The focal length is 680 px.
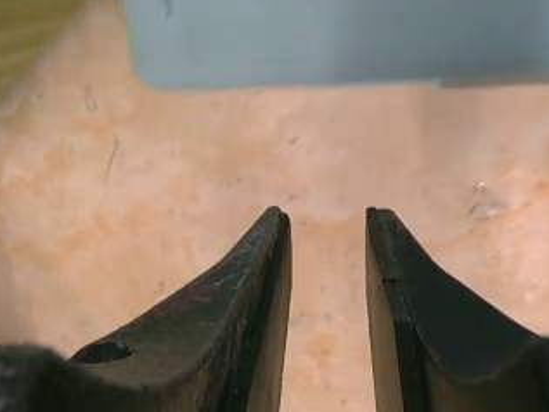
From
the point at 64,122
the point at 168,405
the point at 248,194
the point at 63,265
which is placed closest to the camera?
the point at 168,405

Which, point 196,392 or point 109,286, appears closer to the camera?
point 196,392

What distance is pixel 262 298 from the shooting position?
0.356ft

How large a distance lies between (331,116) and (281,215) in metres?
0.092

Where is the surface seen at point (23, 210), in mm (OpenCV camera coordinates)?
(-107, 1, 305)

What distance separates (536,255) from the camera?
214 mm

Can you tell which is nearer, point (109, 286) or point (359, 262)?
point (359, 262)

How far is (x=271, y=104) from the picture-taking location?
0.774ft

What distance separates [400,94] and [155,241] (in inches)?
4.72

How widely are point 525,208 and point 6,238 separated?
0.224 metres

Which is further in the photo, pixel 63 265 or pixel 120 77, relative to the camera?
pixel 63 265

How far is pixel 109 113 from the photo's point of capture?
267 mm

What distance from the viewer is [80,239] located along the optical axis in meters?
0.297

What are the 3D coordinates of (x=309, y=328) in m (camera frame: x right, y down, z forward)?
(0.014, 0.045, 0.262)

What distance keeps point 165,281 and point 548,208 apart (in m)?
0.153

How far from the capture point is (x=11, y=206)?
308 millimetres

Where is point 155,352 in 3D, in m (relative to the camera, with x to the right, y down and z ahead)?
(-0.013, 0.015, 0.077)

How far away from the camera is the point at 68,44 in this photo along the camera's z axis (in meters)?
0.264

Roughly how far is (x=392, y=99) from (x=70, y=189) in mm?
144

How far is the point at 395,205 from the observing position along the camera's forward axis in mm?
229

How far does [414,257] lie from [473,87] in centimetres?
11.0

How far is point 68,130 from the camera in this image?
0.916 feet

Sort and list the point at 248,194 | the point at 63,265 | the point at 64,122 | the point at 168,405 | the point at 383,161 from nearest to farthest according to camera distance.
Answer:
the point at 168,405
the point at 383,161
the point at 248,194
the point at 64,122
the point at 63,265
